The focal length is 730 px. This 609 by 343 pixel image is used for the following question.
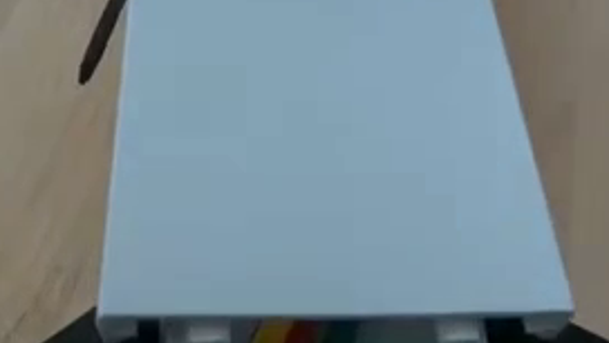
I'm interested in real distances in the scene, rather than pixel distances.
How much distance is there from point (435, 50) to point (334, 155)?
2.2 centimetres

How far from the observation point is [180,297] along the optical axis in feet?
0.24

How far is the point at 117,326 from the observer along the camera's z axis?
74 millimetres

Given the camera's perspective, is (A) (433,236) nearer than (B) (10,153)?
Yes

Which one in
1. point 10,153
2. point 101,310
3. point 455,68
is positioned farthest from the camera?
point 10,153

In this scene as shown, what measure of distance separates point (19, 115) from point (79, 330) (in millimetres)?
80

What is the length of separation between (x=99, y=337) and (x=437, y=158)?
44 mm

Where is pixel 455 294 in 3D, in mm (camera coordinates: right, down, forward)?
(15, 13, 76)

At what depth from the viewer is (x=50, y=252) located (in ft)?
0.44

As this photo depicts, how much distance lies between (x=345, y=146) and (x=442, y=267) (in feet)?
0.06

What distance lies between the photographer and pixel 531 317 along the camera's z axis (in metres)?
0.08

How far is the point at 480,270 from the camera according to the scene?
0.08m

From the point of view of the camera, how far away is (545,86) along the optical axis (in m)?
0.16

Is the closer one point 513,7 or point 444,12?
point 444,12

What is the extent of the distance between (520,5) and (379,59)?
0.09 m

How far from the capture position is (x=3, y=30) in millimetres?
164

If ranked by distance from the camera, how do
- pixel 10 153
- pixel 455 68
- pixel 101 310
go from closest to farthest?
pixel 101 310 < pixel 455 68 < pixel 10 153

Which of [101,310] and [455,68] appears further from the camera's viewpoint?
[455,68]

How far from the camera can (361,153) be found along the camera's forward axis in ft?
0.28

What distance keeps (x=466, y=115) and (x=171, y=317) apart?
4.3cm

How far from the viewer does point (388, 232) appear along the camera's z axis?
0.262ft

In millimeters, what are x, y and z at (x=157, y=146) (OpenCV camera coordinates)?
(-18, -3, 85)

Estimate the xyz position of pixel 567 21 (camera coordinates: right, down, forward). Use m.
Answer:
(0.059, -0.034, 0.168)
